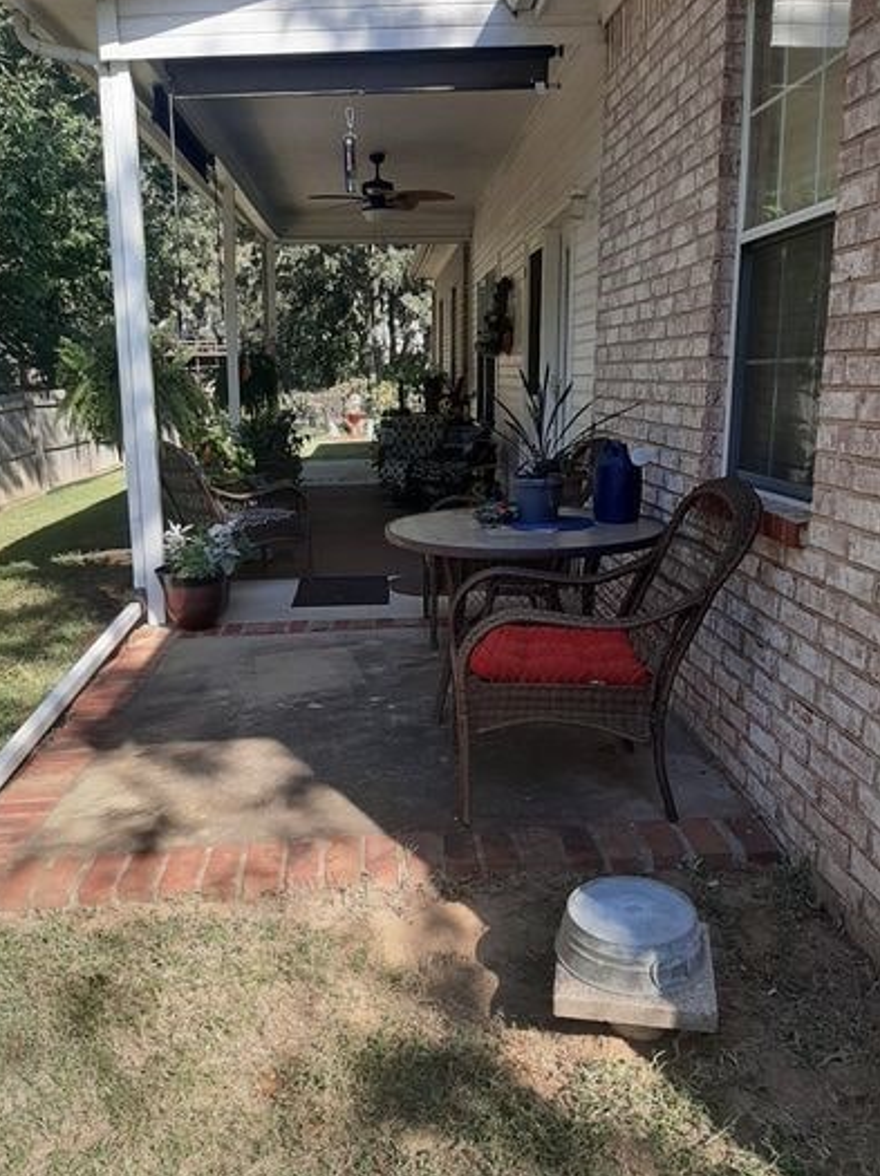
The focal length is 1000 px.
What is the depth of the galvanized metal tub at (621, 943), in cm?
198.2
